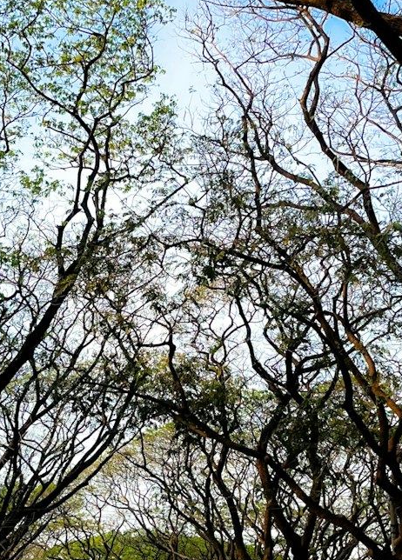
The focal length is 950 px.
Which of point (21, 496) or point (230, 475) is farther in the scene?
point (230, 475)

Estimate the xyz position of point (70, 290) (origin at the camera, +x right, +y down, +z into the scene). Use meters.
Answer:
(-2.17, 0.18, 15.75)

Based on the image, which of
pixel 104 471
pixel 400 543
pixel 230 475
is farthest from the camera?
pixel 104 471

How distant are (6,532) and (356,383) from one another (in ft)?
26.4

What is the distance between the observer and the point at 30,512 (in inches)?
738

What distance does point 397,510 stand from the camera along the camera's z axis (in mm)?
14478

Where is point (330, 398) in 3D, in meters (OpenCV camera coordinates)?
(2.27, 2.10, 17.12)

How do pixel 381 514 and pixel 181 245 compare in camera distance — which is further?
pixel 381 514

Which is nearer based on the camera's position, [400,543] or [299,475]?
[400,543]

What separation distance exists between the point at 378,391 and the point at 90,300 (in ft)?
18.0

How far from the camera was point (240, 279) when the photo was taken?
599 inches

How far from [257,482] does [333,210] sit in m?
12.4

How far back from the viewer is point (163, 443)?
26042 mm

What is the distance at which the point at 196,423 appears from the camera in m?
16.2

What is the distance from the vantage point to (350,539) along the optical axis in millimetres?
23887

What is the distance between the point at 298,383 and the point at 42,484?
23.6 feet

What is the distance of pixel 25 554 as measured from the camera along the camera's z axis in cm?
3792

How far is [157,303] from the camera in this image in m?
16.7

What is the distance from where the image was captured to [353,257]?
14380 millimetres

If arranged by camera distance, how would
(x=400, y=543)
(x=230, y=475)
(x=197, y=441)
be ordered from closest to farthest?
1. (x=400, y=543)
2. (x=197, y=441)
3. (x=230, y=475)

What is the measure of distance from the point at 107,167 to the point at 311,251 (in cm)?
355

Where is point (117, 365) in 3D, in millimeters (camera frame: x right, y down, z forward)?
(-1582, 1608, 17820)

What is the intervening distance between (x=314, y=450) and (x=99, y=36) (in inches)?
303
